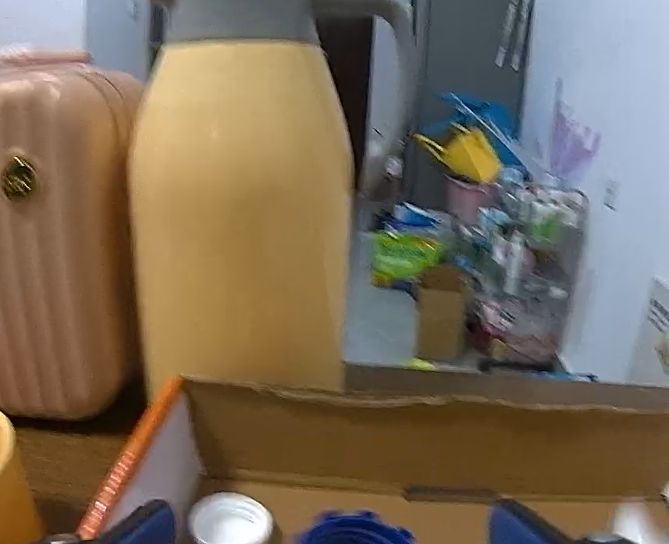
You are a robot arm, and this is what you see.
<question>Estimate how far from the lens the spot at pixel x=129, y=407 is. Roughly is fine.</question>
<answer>16 inches</answer>
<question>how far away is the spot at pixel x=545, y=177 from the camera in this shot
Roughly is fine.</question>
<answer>85 inches</answer>
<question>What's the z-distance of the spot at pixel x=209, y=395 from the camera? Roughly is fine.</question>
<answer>12 inches</answer>
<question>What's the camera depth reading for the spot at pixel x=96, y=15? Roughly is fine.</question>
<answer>93 inches</answer>
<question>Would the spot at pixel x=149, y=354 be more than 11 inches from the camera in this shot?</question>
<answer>Yes</answer>
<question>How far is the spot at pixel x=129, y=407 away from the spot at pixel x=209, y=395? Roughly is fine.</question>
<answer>5 inches</answer>
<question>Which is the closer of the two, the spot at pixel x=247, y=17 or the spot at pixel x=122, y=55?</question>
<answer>The spot at pixel x=247, y=17</answer>
